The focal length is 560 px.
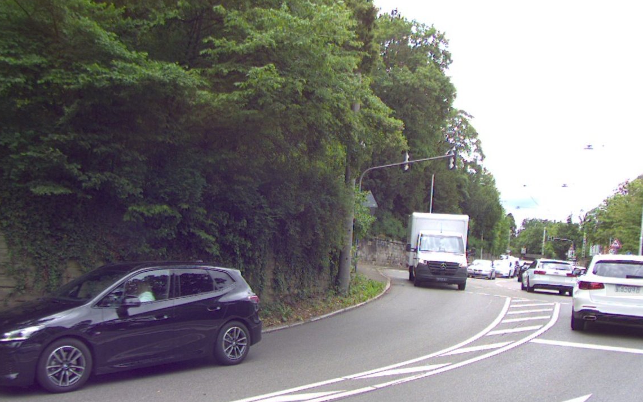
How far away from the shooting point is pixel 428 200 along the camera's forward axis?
187 ft

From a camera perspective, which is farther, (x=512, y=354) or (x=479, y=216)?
(x=479, y=216)

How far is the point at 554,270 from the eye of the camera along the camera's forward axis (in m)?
23.9

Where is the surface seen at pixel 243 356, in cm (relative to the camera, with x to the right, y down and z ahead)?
(-121, 234, 847)

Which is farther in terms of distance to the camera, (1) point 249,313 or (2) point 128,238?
(2) point 128,238

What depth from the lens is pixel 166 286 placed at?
26.4ft

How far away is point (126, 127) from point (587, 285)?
9458 mm

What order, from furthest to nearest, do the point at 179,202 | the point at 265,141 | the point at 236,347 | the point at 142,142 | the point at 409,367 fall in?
the point at 265,141, the point at 142,142, the point at 179,202, the point at 236,347, the point at 409,367

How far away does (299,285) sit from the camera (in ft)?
49.7

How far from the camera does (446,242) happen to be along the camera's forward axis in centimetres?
2436

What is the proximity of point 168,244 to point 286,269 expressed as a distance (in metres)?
4.22

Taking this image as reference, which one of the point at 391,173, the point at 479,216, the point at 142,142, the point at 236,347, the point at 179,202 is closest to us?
the point at 236,347

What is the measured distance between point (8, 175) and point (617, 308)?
37.5ft

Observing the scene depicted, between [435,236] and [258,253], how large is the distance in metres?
13.6

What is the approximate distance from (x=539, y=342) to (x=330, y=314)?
4951 millimetres

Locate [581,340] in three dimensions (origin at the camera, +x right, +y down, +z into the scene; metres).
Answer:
(4.71, 2.50, 10.77)

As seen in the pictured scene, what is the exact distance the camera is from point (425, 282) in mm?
23039

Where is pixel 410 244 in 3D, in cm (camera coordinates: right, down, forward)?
(373, 184, 2444)

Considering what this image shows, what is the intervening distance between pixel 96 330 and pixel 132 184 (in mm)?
3538

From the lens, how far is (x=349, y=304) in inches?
620

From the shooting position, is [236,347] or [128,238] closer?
[236,347]

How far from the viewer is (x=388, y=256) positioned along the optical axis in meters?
48.1

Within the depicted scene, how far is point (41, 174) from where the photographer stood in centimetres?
899
